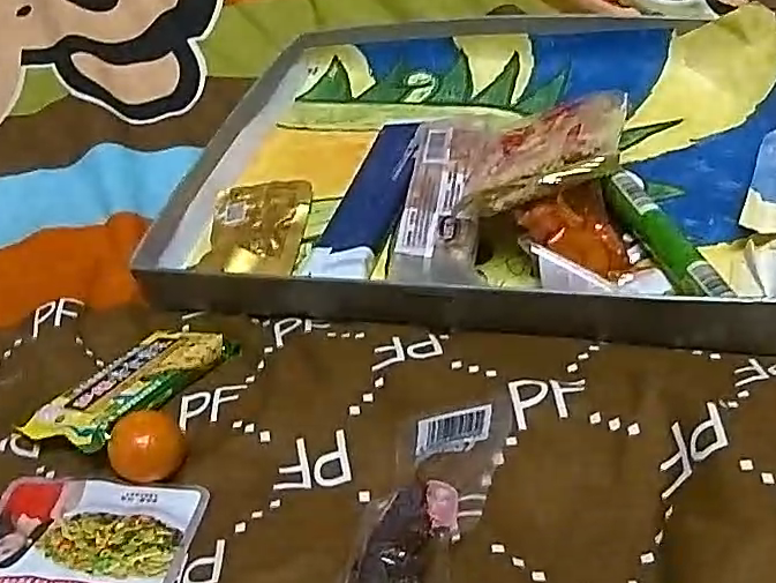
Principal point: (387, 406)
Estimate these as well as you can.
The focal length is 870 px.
Operator: Give me the signed offset of the gold packet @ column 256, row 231 from the camera along each of the axes x forward, y left, z up, in centimetres.
Robot: (49.7, 7.2, 9.9)
Operator: camera frame is x forward, y left, z up. where is the small orange ball, in centimetres?
Robot: (35.8, 9.8, -1.9)
